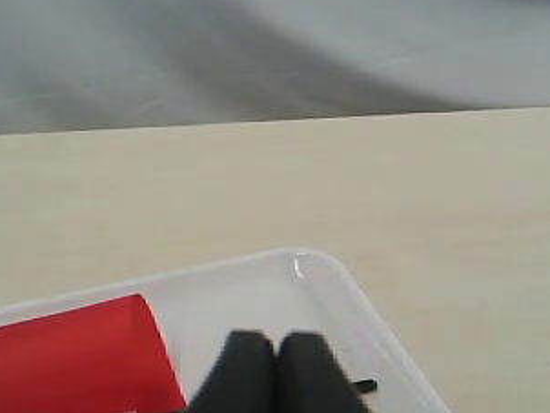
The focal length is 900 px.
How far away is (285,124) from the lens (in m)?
0.700

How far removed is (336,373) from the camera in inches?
4.11

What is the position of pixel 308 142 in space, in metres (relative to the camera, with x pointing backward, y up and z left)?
(-0.670, 0.048, -0.025)

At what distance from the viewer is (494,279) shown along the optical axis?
50.7cm

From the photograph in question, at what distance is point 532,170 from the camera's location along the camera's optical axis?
615mm

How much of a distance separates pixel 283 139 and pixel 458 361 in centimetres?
27.5

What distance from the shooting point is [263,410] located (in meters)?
0.095

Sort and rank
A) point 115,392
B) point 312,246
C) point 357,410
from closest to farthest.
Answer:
point 357,410 < point 115,392 < point 312,246

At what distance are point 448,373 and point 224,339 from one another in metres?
0.114

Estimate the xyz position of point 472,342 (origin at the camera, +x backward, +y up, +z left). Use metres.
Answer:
(-0.461, -0.069, -0.100)

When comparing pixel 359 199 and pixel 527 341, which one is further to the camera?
pixel 359 199

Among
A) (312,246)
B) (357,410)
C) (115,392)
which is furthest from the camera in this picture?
(312,246)

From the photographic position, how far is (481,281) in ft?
1.660

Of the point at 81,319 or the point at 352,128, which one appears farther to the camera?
the point at 352,128

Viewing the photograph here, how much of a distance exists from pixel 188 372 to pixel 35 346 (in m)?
0.078

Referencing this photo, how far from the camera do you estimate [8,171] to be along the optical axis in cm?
65.6

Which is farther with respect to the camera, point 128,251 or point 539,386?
point 128,251

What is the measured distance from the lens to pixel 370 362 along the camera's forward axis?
1.456 ft

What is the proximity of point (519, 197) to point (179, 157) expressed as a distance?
0.797ft

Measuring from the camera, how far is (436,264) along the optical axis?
0.522m

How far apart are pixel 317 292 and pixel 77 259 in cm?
15.4

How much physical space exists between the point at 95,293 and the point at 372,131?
0.273 metres

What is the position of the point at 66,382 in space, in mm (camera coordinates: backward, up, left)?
(-405, -79, 94)
